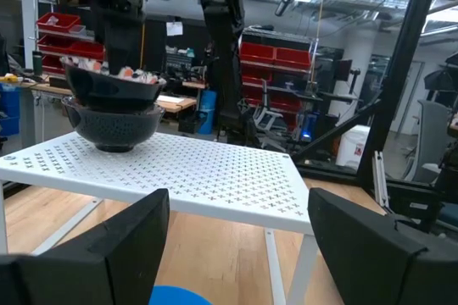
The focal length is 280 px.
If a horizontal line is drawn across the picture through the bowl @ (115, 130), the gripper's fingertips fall below it.
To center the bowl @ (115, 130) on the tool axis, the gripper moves 12.1 cm to the left and 2.2 cm down.
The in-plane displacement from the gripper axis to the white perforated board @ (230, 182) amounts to 0.3 cm to the right and 7.1 cm down.
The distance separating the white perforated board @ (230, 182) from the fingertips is 18.2 cm.
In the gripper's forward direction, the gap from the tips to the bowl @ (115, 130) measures 19.4 cm.
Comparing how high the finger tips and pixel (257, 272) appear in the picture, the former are higher.
